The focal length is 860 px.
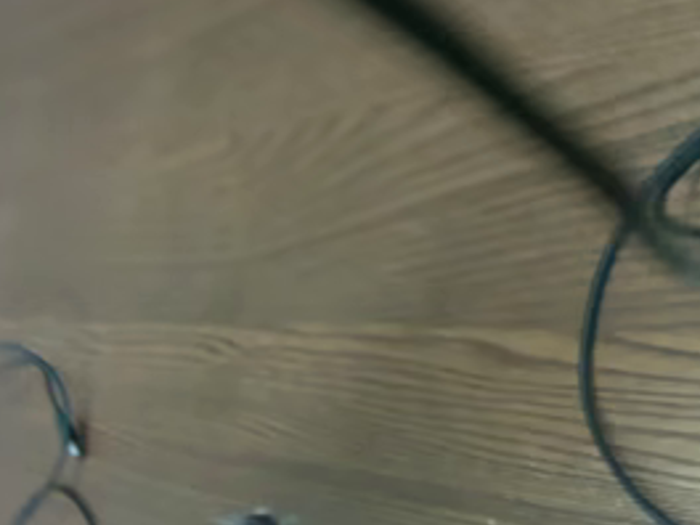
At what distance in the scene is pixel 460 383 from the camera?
0.40m

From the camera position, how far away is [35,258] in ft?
2.46

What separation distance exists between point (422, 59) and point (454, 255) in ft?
0.37

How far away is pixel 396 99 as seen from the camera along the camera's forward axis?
0.47 metres

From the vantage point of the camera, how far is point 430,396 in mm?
412

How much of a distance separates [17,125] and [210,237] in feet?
1.12

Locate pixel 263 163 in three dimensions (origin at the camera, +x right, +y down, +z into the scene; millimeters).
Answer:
(-49, -61, 547)

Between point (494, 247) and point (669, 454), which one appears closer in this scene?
point (669, 454)

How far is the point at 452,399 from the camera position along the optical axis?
0.40m

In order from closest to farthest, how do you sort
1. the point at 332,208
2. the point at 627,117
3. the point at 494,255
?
1. the point at 627,117
2. the point at 494,255
3. the point at 332,208

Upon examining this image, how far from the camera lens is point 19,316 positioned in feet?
2.46

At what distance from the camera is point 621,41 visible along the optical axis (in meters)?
0.37

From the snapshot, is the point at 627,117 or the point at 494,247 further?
the point at 494,247

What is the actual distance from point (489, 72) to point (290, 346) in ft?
0.61

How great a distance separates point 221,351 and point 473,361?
0.20m

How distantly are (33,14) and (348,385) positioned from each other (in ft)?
1.87

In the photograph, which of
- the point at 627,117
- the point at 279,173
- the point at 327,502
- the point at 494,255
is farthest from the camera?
the point at 279,173

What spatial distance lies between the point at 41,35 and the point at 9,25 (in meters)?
0.08

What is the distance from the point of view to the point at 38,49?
2.714ft

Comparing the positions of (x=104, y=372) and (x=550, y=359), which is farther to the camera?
(x=104, y=372)

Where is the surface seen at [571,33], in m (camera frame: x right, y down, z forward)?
(0.103, -0.107, 0.389)

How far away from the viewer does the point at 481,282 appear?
402 millimetres

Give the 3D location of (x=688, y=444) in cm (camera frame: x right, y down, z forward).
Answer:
(12.9, 7.0, 31.2)
